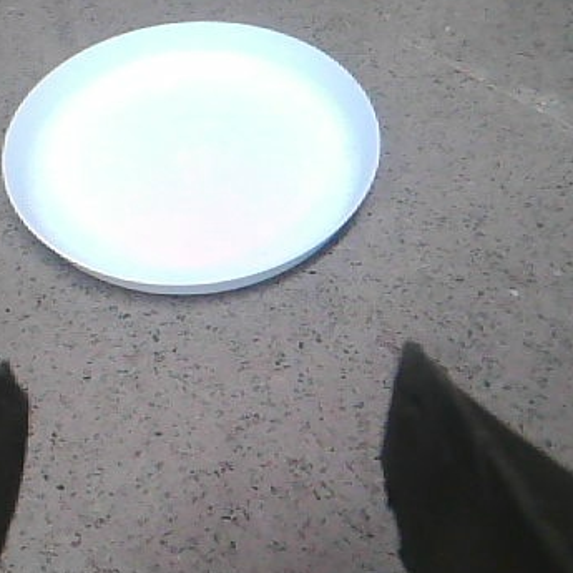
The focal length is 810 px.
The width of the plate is 0.180 m.
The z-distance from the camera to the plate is 0.411 m.
